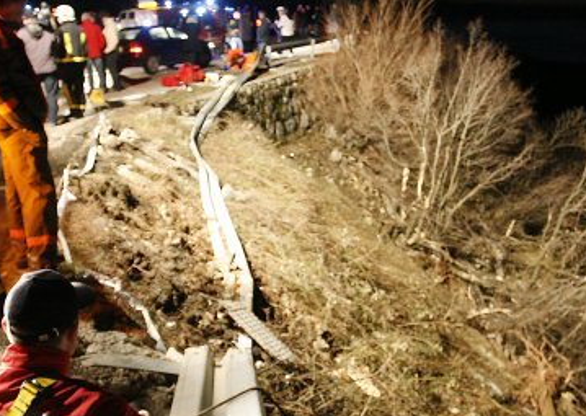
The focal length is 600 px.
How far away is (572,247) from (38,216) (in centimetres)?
2354

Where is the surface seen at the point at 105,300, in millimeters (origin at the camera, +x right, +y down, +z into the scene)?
(-1681, 851, 5355)

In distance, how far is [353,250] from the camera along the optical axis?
1608 centimetres

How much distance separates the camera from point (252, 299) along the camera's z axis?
6.77m

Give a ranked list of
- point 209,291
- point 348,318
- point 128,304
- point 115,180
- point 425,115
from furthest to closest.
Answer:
point 425,115
point 348,318
point 115,180
point 209,291
point 128,304

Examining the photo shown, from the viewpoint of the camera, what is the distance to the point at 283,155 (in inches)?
805

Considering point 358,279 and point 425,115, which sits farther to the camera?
point 425,115

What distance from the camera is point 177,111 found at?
15.4 meters

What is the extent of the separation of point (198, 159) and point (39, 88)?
14.7ft

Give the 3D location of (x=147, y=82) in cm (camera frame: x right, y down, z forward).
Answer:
(-467, -392, 2046)

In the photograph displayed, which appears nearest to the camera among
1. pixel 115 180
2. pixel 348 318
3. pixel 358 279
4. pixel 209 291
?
pixel 209 291

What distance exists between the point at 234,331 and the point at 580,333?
17202mm

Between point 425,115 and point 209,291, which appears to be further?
point 425,115

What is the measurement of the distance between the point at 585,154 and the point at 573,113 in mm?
2720

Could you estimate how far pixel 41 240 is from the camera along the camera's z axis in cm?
525

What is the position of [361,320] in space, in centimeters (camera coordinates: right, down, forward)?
(142, 233, 1204)

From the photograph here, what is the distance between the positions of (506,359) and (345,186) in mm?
8525

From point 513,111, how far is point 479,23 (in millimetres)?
6698

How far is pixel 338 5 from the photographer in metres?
30.5

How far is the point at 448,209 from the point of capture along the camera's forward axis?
23683 mm

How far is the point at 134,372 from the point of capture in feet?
13.2

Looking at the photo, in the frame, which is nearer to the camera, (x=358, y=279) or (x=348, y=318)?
(x=348, y=318)

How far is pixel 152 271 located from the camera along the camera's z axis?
22.1 ft
